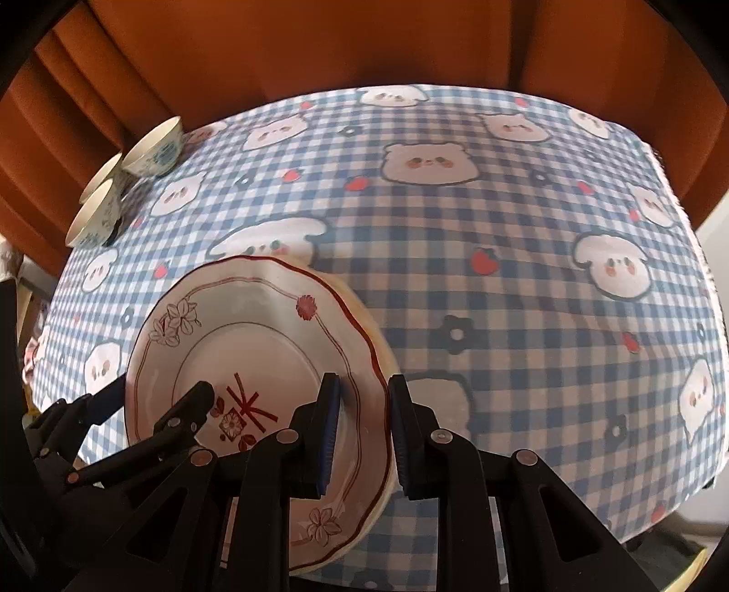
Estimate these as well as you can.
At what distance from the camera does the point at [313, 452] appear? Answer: 72 mm
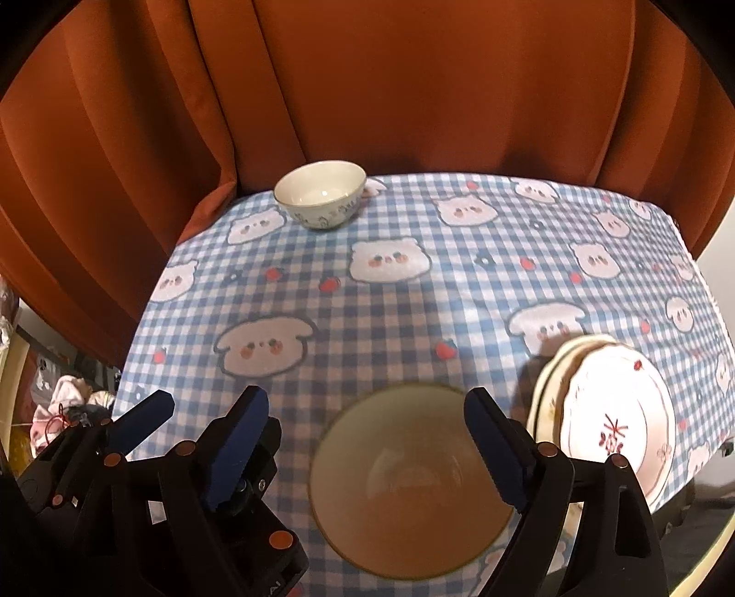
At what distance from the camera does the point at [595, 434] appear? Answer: 181 mm
